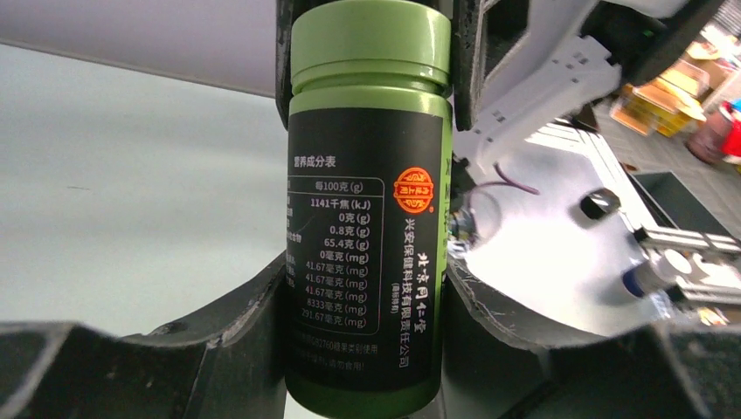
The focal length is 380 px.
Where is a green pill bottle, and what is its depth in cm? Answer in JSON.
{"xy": [369, 120], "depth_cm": 9.1}
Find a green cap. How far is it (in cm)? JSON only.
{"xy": [387, 35], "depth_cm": 8.9}
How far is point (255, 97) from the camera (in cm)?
65.0
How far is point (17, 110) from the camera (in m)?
0.497
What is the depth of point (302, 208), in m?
0.101
